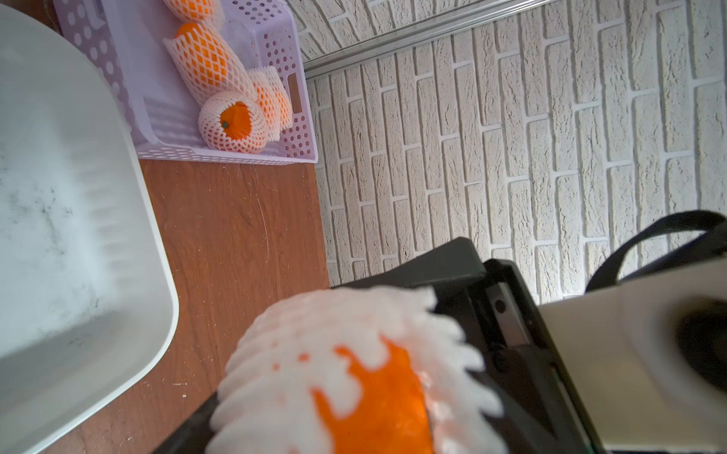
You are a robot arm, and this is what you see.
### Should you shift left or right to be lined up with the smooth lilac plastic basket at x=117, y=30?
Left.

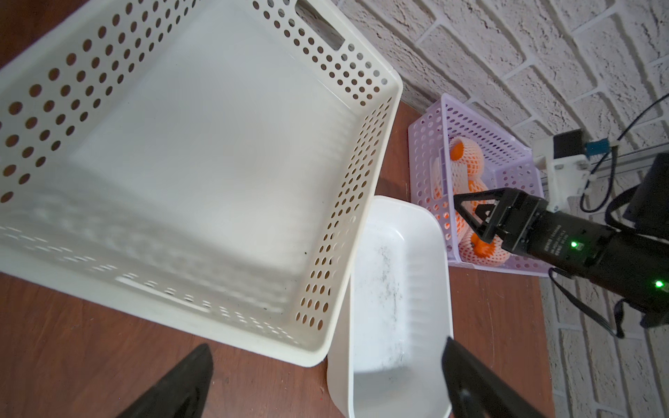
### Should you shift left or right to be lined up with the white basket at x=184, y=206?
Left.

